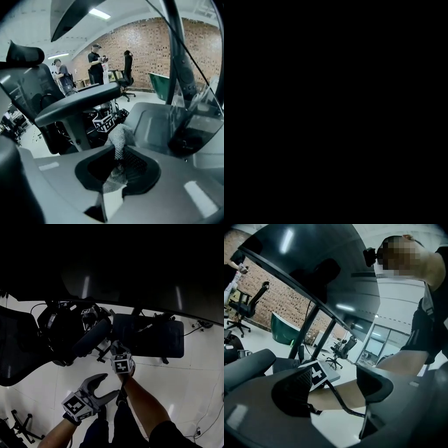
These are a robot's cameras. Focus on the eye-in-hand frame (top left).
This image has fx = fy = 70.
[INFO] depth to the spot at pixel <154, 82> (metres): 1.4
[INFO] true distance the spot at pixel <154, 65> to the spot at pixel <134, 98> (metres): 1.3
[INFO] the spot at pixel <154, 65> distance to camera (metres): 1.5
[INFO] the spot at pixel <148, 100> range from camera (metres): 1.6
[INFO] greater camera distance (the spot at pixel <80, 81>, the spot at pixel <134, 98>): spot at pixel <80, 81>
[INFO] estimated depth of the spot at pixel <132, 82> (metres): 1.6
